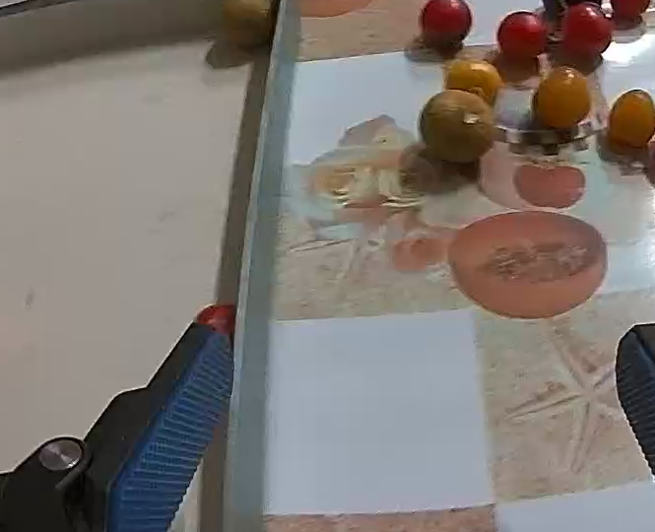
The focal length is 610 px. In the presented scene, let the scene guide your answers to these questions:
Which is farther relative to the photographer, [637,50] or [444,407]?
[637,50]

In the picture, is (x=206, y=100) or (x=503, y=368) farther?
(x=206, y=100)

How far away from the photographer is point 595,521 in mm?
143

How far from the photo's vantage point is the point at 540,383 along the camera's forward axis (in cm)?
16.8

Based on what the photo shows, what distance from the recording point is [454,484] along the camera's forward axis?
0.517ft

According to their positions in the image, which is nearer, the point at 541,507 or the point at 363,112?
the point at 541,507

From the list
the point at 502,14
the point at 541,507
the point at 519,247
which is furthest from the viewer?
the point at 502,14

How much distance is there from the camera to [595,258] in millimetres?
185

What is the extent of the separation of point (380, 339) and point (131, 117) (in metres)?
0.147

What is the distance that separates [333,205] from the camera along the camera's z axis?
214 mm

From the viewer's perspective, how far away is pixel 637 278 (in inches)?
7.02

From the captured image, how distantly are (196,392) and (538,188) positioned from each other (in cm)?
14.5

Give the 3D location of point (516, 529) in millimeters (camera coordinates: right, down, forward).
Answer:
(47, 72, 147)

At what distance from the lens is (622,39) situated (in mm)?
231

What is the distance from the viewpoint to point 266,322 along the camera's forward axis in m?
0.186

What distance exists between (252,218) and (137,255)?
64 millimetres

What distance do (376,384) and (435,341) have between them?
0.074 feet

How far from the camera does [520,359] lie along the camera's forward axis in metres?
0.174

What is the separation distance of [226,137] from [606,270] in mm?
149

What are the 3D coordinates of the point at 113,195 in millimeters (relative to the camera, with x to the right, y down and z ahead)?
(-84, -25, 227)

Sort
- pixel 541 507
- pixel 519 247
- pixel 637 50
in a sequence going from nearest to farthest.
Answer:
1. pixel 541 507
2. pixel 519 247
3. pixel 637 50

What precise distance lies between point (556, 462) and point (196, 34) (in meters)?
0.238

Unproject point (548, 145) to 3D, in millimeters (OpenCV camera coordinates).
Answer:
(81, -44, 211)
